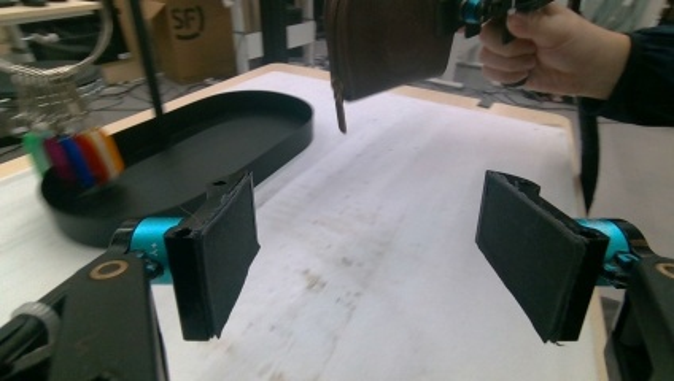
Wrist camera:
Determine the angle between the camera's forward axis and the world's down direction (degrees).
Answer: 55
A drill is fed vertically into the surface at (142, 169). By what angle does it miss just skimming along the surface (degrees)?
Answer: 88
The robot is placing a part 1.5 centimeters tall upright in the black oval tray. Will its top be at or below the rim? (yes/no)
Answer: Yes.
